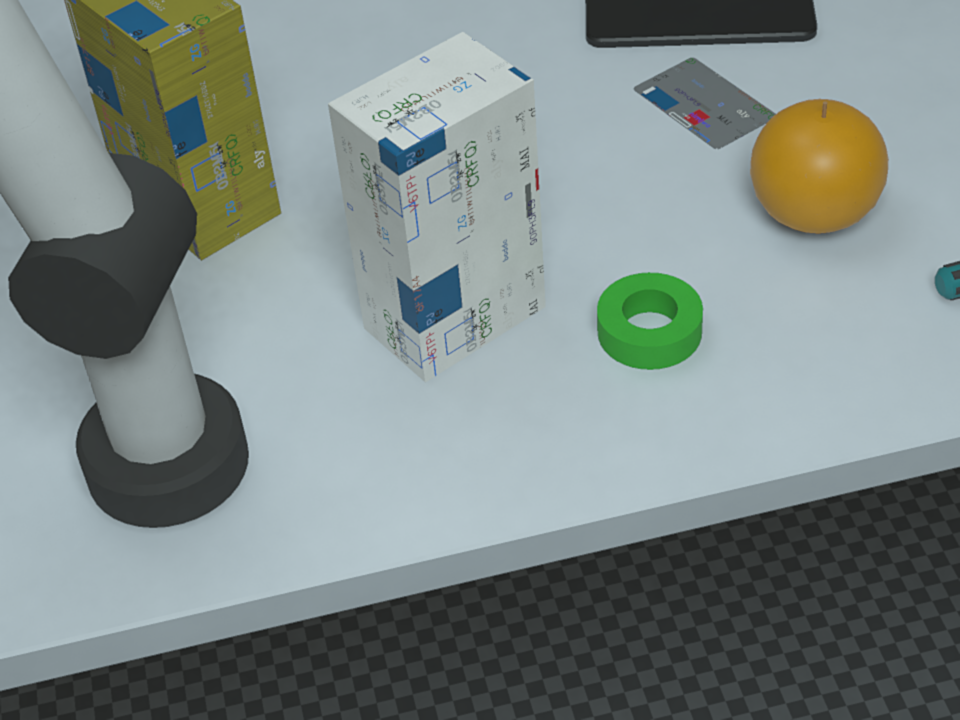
**how far away is the spot at pixel (x=148, y=331) from the camera in this shot
Give it in inches.**
I'd say 33.5 inches.

**how far away is the box at (x=182, y=104) from the camera in this shot
Give it in inches.**
I'd say 39.1 inches.

**how far away is the card at (x=704, y=103) from the camera in this shot
Give it in inches.**
I'd say 45.1 inches.

**how far away is the spot at pixel (x=36, y=479) from the camera in this shot
Give it in inches.**
I'd say 37.6 inches.

